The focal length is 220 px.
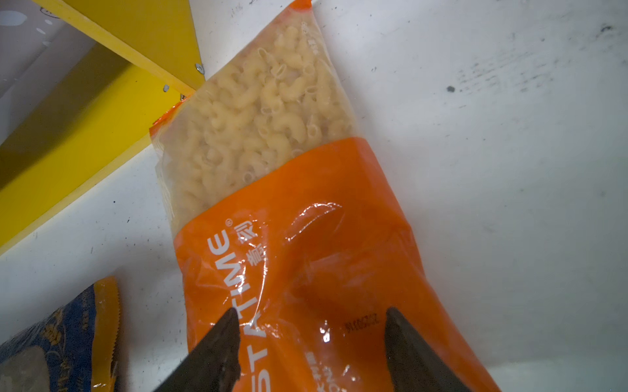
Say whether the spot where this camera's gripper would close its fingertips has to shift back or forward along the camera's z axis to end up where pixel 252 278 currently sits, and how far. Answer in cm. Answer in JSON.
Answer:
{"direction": "forward", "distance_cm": 4.0}

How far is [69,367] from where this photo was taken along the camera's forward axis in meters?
0.203

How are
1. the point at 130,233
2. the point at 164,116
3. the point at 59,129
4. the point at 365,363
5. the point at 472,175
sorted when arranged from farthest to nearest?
the point at 59,129, the point at 130,233, the point at 164,116, the point at 472,175, the point at 365,363

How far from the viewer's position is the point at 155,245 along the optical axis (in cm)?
22.9

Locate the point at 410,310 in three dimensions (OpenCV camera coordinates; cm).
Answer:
(4.4, 4.9, 9.9)

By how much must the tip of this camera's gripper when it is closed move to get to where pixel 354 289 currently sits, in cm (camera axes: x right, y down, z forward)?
(2.0, -0.7, 1.2)

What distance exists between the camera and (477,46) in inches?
5.54

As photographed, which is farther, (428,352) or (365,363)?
(365,363)

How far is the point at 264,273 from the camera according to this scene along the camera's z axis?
13.2 centimetres

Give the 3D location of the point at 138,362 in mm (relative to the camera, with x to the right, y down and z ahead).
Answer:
(-168, 152, 213)

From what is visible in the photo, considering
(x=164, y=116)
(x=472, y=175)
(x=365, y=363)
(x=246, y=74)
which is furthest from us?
(x=164, y=116)

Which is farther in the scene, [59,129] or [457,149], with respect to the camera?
[59,129]

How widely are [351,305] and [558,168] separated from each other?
12.9 centimetres

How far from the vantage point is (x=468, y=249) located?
12.7 centimetres

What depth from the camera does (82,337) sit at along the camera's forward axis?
213mm

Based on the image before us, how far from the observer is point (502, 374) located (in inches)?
4.46

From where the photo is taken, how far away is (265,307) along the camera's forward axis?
12.9 centimetres

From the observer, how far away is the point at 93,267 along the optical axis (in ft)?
0.871

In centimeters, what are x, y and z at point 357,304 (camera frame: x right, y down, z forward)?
(2.2, 5.0, 10.6)

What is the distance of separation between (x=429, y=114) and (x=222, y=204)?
0.148 meters

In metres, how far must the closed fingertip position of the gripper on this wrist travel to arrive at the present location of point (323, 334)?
0.021

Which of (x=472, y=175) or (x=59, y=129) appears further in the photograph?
(x=59, y=129)

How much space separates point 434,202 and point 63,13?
0.254m

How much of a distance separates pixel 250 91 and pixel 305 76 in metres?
0.043

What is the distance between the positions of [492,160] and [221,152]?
17.3 cm

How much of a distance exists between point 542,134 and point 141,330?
34.9 cm

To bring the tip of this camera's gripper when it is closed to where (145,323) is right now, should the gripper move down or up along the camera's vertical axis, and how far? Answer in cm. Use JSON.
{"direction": "down", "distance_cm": 6.9}
